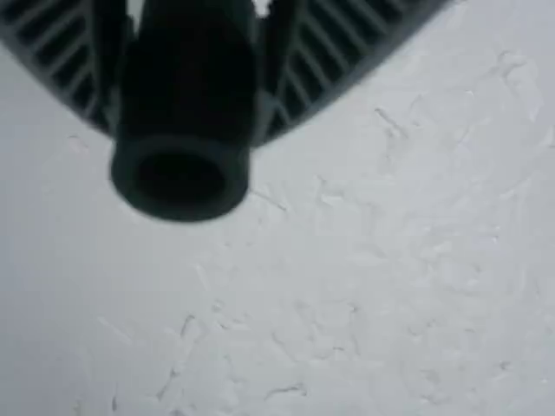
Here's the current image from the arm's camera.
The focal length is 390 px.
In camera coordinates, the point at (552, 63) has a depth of 0.199 m.
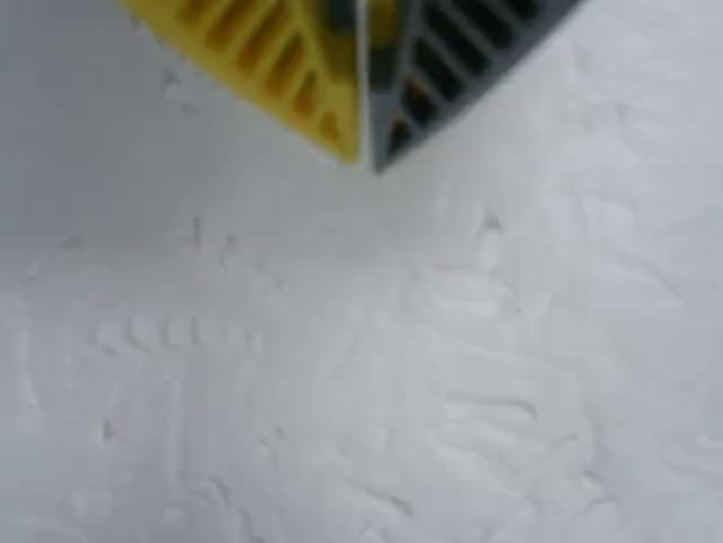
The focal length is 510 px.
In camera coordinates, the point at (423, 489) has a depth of 0.148 m.
